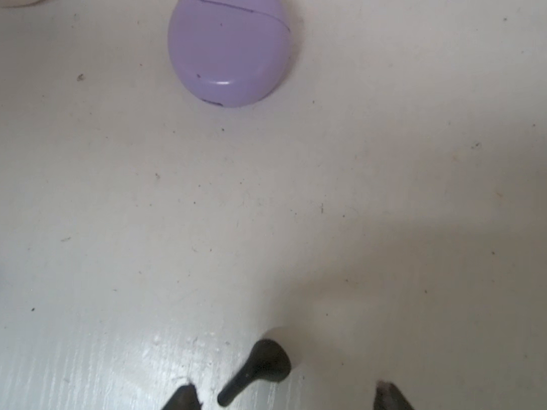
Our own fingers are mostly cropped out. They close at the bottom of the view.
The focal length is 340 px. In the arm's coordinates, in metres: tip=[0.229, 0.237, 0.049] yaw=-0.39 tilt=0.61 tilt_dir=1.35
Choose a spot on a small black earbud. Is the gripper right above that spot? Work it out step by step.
Small black earbud: pixel (269, 363)
Spot straight below the gripper: (292, 363)
Offset right in the picture ≈ -0.009 m
Offset up in the picture ≈ 0.001 m
Picture right, in the arm's axes = (cos(yaw), sin(yaw)) = (cos(-0.39), sin(-0.39)) = (0.925, -0.380)
Picture up, in the arm's axes = (-sin(yaw), cos(yaw)) = (0.380, 0.925)
Move = offset right × picture right + offset up × picture up = -0.009 × (0.925, -0.380) + 0.001 × (0.380, 0.925) = (-0.008, 0.004) m
Goal = tip + move = (0.229, 0.237) + (-0.008, 0.004) = (0.221, 0.241) m
Length of the move = √((-0.008)² + 0.004²) = 0.009 m
Lined up (within 0.02 m)? 0.009 < 0.02, so yes
